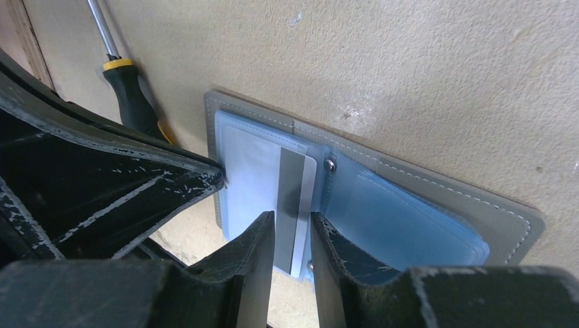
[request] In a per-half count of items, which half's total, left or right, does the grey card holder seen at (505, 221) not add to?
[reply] Left.
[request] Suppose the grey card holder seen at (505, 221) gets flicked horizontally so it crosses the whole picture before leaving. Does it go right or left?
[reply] Left.
